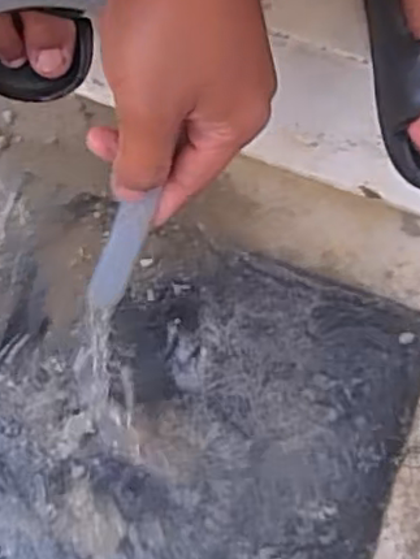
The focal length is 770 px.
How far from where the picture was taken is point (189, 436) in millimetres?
557

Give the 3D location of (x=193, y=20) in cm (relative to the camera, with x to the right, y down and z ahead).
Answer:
(-0.7, -9.8, 30.0)

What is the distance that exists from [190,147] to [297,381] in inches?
10.85

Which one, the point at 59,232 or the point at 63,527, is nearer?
the point at 63,527

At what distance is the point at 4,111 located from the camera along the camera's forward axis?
2.024 ft

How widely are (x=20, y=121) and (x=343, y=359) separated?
0.32m

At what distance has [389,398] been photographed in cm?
57.7

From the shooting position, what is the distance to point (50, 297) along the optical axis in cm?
57.6

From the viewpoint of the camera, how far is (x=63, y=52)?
476 mm

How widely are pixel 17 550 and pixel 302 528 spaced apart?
20.1 cm

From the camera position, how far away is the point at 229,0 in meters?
0.30

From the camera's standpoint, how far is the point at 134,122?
31.2cm

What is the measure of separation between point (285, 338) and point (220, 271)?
70mm

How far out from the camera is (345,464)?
0.56 metres

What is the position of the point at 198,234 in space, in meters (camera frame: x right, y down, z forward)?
(-0.010, -0.034, 0.595)

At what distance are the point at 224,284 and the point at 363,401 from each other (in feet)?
0.44

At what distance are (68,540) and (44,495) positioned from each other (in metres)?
0.04

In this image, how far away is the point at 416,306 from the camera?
1.975 ft

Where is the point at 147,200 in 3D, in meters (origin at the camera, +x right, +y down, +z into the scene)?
(-0.030, -0.037, 0.365)
